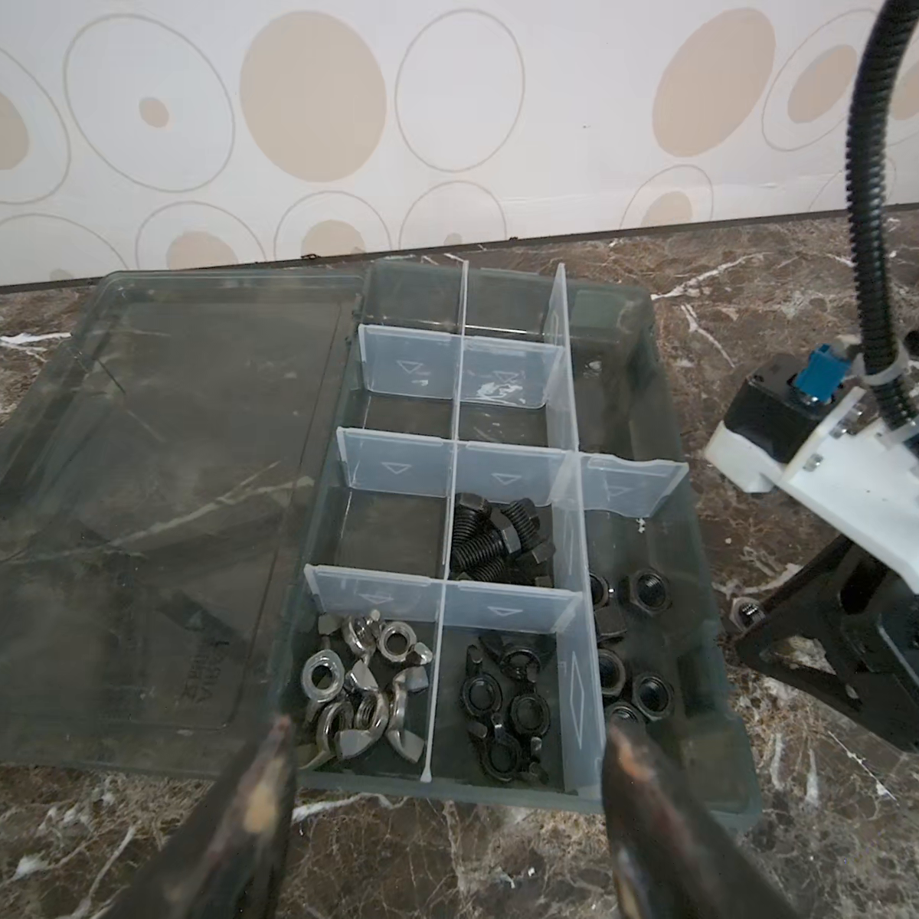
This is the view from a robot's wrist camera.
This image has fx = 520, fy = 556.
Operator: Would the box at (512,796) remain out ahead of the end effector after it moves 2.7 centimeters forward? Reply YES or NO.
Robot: YES
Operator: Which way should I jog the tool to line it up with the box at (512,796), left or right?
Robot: It's right for the box at (512,796).
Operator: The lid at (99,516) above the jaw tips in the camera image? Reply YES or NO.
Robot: YES.
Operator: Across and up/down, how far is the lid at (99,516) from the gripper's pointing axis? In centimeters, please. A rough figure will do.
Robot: The gripper should go 20 centimeters left and 8 centimeters down.
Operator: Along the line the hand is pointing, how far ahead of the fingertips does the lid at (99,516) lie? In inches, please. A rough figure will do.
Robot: 7 inches in the pointing direction.
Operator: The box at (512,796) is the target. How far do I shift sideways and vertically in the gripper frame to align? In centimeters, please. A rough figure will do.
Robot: The sideways and vertical offset from the gripper's axis to the box at (512,796) is 2 centimeters right and 11 centimeters down.
